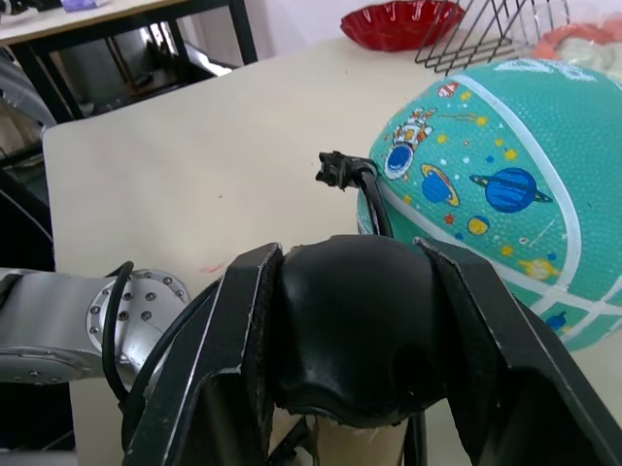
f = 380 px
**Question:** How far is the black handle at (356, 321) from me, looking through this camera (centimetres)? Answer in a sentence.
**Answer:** It's about 6.8 centimetres away.

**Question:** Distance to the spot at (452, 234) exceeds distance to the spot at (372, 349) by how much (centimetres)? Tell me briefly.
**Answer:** 11.4 centimetres behind.

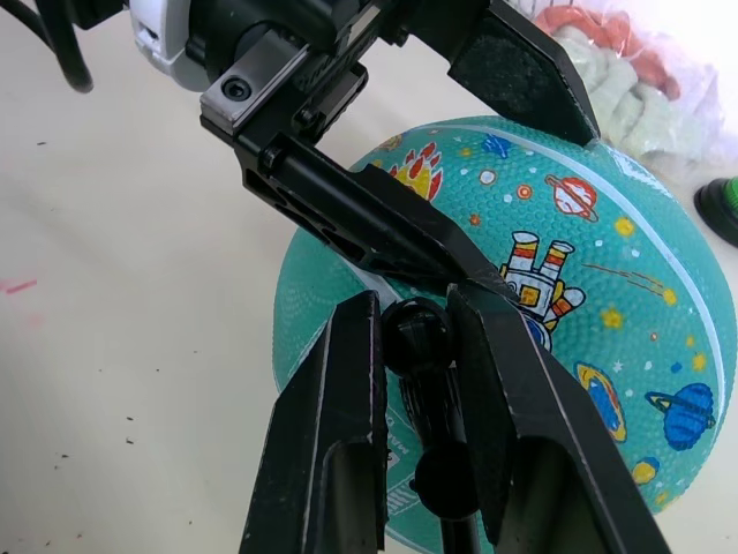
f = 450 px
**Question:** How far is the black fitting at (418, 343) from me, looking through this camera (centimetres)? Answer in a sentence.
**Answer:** It's about 9.5 centimetres away.

